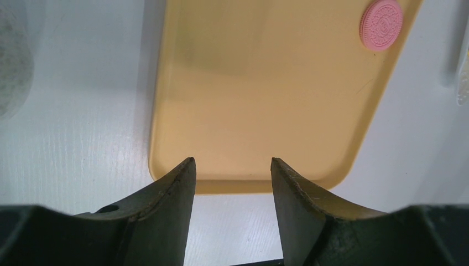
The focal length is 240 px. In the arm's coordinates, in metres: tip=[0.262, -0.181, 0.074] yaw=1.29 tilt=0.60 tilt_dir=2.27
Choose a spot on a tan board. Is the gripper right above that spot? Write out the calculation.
Tan board: pixel (266, 83)
Going straight down, the gripper lands at: (206, 126)
Offset right in the picture ≈ 0.055 m
Offset up in the picture ≈ 0.034 m
Picture right, in the arm's axes = (cos(yaw), sin(yaw)) = (cos(1.29), sin(1.29)) = (0.277, 0.961)
Picture up, in the arm's axes = (-sin(yaw), cos(yaw)) = (-0.961, 0.277)
Move = offset right · picture right + offset up · picture up = 0.055 · (0.277, 0.961) + 0.034 · (-0.961, 0.277) = (-0.017, 0.062) m
Goal = tip + move = (0.262, -0.181) + (-0.017, 0.062) = (0.245, -0.119) m
Length of the move = √((-0.017)² + 0.062²) = 0.064 m
Lined up (within 0.02 m)? 0.064 ≥ 0.02, so no
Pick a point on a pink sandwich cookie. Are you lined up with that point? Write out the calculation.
Pink sandwich cookie: pixel (381, 23)
Going straight down, the gripper lands at: (206, 126)
Offset right in the picture ≈ 0.170 m
Offset up in the picture ≈ 0.082 m
Picture right, in the arm's axes = (cos(yaw), sin(yaw)) = (cos(1.29), sin(1.29)) = (0.277, 0.961)
Picture up, in the arm's axes = (-sin(yaw), cos(yaw)) = (-0.961, 0.277)
Move = offset right · picture right + offset up · picture up = 0.170 · (0.277, 0.961) + 0.082 · (-0.961, 0.277) = (-0.032, 0.186) m
Goal = tip + move = (0.262, -0.181) + (-0.032, 0.186) = (0.230, 0.005) m
Length of the move = √((-0.032)² + 0.186²) = 0.189 m
Lined up (within 0.02 m)? 0.189 ≥ 0.02, so no
